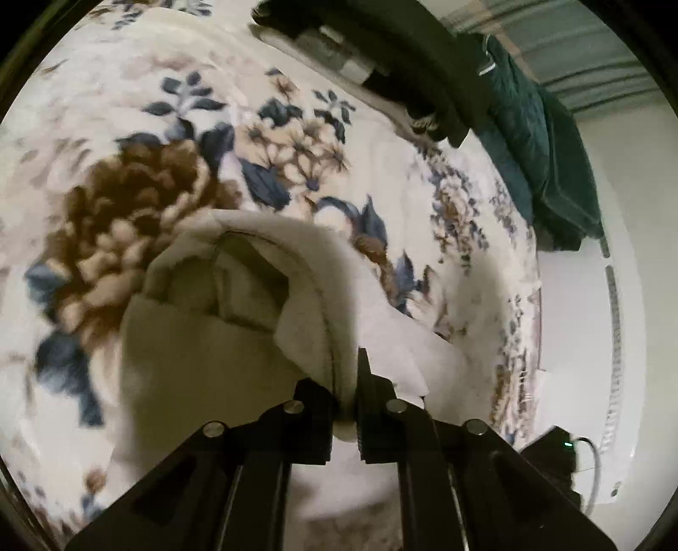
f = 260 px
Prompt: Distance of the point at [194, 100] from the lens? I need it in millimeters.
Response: About 150 mm

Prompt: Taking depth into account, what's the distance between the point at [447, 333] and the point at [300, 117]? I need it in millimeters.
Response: About 304 mm

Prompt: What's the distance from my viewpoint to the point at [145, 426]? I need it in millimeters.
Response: About 107 mm

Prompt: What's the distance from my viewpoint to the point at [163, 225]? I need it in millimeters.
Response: About 141 mm

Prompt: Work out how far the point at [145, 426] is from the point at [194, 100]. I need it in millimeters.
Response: About 244 mm

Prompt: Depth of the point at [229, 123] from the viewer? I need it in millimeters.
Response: About 172 mm

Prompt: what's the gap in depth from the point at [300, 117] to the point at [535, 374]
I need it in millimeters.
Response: About 389 mm

